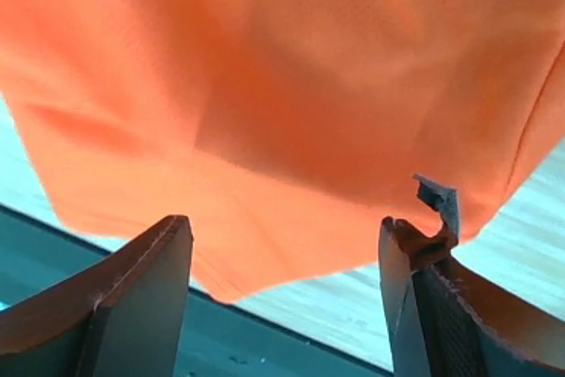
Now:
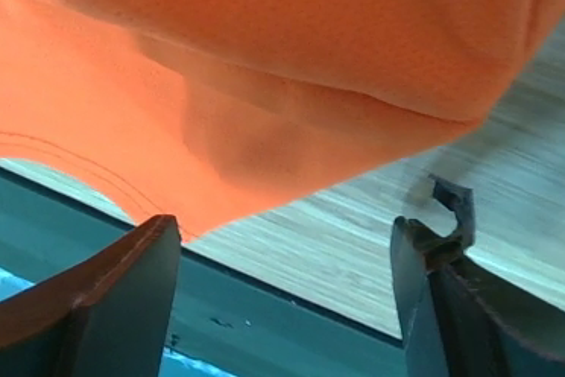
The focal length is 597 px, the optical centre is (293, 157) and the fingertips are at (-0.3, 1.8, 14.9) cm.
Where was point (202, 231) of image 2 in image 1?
[251, 291]
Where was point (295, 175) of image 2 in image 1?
[340, 253]
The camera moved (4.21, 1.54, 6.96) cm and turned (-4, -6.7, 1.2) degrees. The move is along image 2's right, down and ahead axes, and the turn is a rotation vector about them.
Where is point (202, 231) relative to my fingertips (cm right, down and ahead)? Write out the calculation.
Match in image 1: (251, 291)
Lens distortion: small
Without the rotation = (251, 291) rotated by (4, 6.7, -1.2) degrees = (323, 248)
Disparity in x = 323 - 202 = 121 px
Pixels from centre = 323 - 293 = 30 px
Depth = (focal length × move right - pixels from centre × move ahead) / disparity = (597 × 4.21 - 30 × 6.96) / 121 = (2513.37 - 208.8) / 121 = 2304.57 / 121 = 19.0 cm
Right of the camera = (x - centre x) × depth / focal length = (202 - 293) × 19.0 / 597 = -2.9 cm
Down from the camera = (y - centre y) × depth / focal length = (231 - 157) × 19.0 / 597 = 2.4 cm
From the fingertips = (right, down, depth) - fingertips = (-2.9, 2.4, 19.0) - (-0.3, 1.8, 14.9) = (-2.6, 0.6, 4.1) cm
Between the fingers? no
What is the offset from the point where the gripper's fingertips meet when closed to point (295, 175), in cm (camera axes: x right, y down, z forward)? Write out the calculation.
Match in image 1: (340, 253)
Lens distortion: small
Without the rotation = (340, 253) rotated by (4, 6.7, -1.2) degrees = (412, 210)
Disparity in x = 412 - 295 = 117 px
Pixels from centre = 412 - 293 = 119 px
Depth = (focal length × move right - pixels from centre × move ahead) / disparity = (597 × 4.21 - 119 × 6.96) / 117 = (2513.37 - 828.24) / 117 = 1685.13 / 117 = 14.4 cm
Right of the camera = (x - centre x) × depth / focal length = (295 - 293) × 14.4 / 597 = 0.0 cm
Down from the camera = (y - centre y) × depth / focal length = (175 - 157) × 14.4 / 597 = 0.4 cm
From the fingertips = (right, down, depth) - fingertips = (0.0, 0.4, 14.4) - (-0.3, 1.8, 14.9) = (0.3, -1.4, -0.5) cm
Between the fingers? maybe
